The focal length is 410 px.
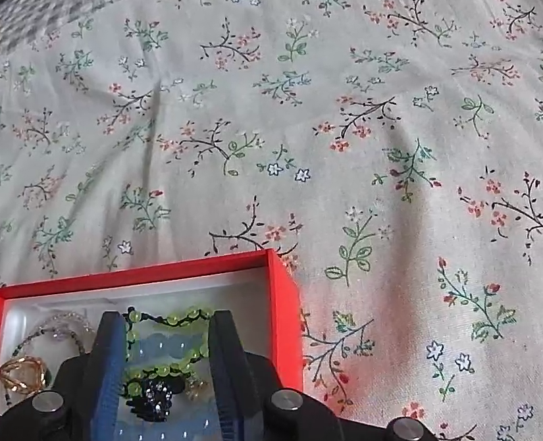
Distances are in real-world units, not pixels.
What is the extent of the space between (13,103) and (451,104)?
431mm

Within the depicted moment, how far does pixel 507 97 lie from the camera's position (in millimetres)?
234

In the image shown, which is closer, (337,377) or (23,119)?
(337,377)

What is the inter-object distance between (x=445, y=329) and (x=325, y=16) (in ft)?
0.886

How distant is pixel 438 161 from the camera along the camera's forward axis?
22.7 centimetres

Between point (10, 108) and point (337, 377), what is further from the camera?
point (10, 108)

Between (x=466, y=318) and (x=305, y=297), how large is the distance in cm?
8.8

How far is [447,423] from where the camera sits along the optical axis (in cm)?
16.6

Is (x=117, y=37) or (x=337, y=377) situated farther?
(x=117, y=37)

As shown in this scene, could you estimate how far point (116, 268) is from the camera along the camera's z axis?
0.250 meters

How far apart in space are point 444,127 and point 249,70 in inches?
6.86

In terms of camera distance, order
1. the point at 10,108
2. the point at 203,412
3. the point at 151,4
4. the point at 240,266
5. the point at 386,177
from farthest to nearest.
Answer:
the point at 10,108, the point at 151,4, the point at 386,177, the point at 240,266, the point at 203,412

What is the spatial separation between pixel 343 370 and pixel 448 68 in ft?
0.734

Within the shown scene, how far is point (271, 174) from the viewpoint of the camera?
0.253 m

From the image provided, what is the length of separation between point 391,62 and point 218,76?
148mm

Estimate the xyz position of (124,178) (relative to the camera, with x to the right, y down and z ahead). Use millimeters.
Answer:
(-110, -32, 291)

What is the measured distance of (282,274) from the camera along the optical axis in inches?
6.90

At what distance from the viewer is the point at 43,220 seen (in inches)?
11.39

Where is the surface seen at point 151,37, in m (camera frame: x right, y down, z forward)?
(-0.107, -0.175, 0.346)

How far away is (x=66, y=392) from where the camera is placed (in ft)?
0.244

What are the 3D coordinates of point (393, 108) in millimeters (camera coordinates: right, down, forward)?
(84, -72, 253)

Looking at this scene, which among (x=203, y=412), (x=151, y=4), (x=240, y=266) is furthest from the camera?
(x=151, y=4)

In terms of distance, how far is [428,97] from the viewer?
9.94 inches
